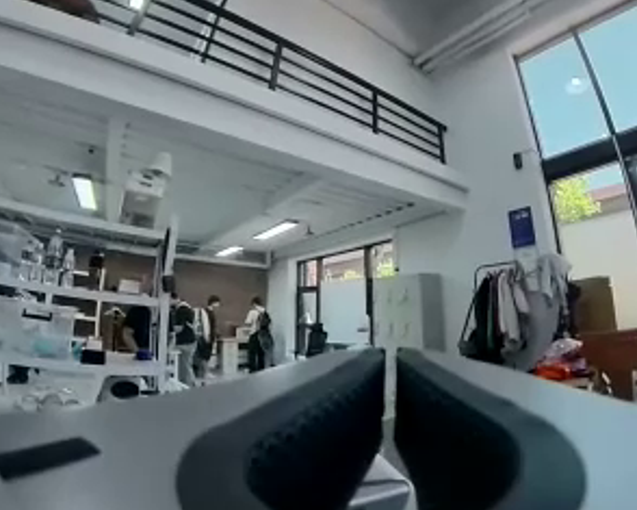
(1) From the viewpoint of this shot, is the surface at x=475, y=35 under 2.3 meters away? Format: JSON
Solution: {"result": false}
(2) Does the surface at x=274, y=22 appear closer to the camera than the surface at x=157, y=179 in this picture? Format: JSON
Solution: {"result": false}
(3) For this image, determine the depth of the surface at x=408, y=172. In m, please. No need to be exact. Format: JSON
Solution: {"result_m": 3.5}
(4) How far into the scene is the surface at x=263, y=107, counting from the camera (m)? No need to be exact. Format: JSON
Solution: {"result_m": 2.6}
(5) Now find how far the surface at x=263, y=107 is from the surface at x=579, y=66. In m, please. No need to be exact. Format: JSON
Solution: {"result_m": 4.0}
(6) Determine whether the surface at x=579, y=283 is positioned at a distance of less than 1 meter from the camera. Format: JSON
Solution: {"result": false}
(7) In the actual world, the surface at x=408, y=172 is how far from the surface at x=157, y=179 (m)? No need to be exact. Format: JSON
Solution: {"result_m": 2.6}
